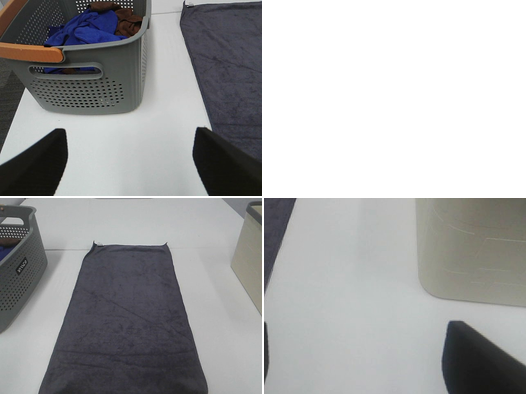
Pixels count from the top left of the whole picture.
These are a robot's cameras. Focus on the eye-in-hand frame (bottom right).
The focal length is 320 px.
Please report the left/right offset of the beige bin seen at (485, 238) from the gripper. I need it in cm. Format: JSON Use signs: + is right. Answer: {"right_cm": 12.9}
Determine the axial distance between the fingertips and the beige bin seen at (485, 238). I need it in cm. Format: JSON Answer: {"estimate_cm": 19.5}
